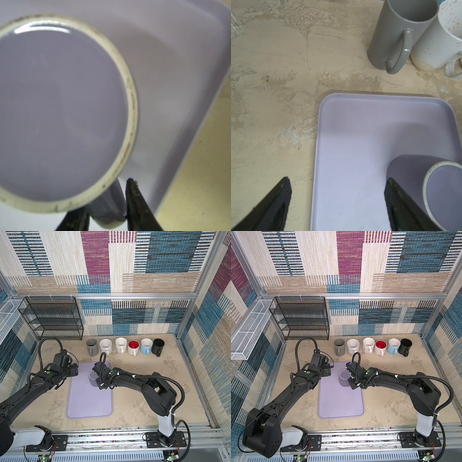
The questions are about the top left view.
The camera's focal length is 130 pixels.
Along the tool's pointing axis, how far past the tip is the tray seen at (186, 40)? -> 8.8 centimetres
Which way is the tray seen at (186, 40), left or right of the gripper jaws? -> right
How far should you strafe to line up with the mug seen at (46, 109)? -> left 2.6 centimetres
